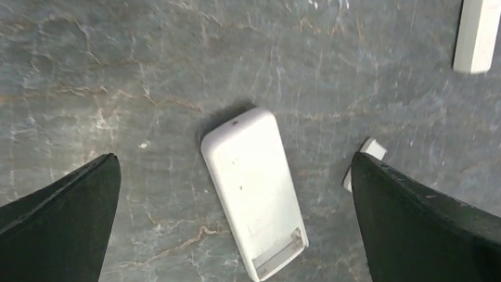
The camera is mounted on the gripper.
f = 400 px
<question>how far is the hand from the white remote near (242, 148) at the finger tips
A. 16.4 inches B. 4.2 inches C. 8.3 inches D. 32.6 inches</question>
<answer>B. 4.2 inches</answer>
